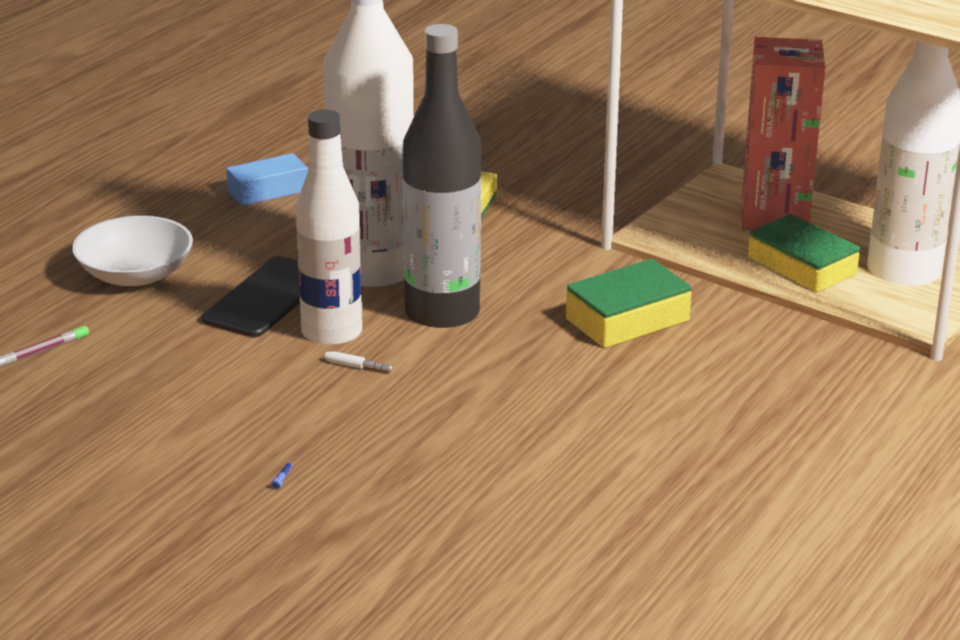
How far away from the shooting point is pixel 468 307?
2.006m

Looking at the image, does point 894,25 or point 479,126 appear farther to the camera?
point 479,126

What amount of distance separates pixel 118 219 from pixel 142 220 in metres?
0.025

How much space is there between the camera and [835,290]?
205.7 cm

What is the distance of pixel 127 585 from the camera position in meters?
1.649

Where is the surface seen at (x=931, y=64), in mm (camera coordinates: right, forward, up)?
(439, 1966, 249)

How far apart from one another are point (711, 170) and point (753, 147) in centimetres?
17.8

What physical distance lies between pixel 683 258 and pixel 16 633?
837 mm

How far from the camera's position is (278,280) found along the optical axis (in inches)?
81.51

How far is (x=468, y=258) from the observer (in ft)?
6.489

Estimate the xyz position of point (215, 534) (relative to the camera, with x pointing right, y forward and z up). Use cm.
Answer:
(-22.4, 171.0, -18.2)

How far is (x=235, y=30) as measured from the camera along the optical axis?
104.91 inches

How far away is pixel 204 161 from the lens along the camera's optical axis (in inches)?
91.59

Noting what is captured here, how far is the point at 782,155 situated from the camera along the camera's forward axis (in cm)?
211.8

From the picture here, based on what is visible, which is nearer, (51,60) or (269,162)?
(269,162)

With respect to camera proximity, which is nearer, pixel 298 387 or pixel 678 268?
pixel 298 387

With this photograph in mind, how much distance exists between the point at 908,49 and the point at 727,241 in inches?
24.40
